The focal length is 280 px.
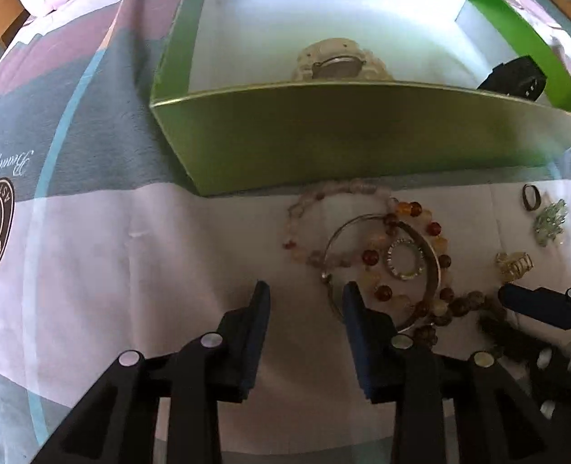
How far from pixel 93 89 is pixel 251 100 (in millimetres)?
186

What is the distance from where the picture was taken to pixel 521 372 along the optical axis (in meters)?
0.113

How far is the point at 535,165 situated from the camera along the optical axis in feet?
0.508

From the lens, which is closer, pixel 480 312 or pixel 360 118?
pixel 360 118

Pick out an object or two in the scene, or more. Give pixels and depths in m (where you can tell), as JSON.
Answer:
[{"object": "black band", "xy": [513, 75]}, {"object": "green box", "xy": [350, 134], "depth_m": 0.104}, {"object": "pale watch", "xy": [337, 62], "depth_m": 0.131}]

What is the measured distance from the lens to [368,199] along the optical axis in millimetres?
143

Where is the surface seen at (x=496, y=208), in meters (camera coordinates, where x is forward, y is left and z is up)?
(0.144, -0.138, 0.014)

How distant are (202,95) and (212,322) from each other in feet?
0.316

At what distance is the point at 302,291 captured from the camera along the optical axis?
0.129 meters

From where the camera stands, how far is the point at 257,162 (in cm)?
11.7

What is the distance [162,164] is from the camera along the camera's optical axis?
0.145 m

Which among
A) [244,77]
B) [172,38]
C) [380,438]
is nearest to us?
[172,38]

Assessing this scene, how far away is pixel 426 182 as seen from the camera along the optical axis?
14.7cm

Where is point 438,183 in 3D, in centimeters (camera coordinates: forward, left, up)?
(14.7, -9.2, 2.9)

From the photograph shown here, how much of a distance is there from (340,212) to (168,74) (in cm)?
10.4

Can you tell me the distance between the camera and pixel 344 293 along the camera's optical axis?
115 mm

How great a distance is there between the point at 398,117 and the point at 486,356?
9.1cm

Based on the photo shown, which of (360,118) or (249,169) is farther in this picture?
(249,169)
